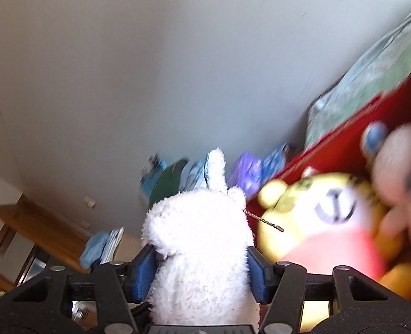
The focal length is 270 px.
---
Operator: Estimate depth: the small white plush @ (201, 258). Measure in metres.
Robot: 0.111 meters.
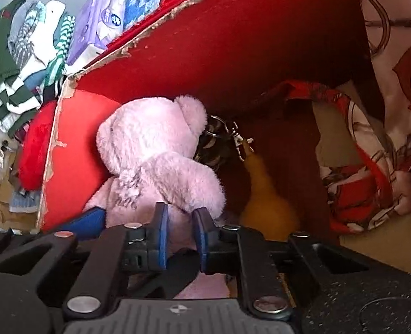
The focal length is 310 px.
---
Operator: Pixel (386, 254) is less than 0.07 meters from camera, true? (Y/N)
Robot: N.
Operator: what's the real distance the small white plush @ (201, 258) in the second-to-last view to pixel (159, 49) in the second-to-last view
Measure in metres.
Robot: 0.675 meters.
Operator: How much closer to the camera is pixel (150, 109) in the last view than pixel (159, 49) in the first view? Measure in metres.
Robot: 0.506 meters.
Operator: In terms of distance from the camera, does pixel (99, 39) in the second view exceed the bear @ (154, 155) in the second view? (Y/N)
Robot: Y.
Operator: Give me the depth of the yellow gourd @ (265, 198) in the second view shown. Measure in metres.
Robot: 0.200 meters.
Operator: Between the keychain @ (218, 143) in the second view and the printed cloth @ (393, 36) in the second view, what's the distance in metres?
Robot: 0.150 meters.
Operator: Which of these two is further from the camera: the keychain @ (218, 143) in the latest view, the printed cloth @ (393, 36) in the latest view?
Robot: The keychain.
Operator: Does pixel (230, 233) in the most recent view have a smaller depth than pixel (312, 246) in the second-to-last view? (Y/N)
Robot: Y.
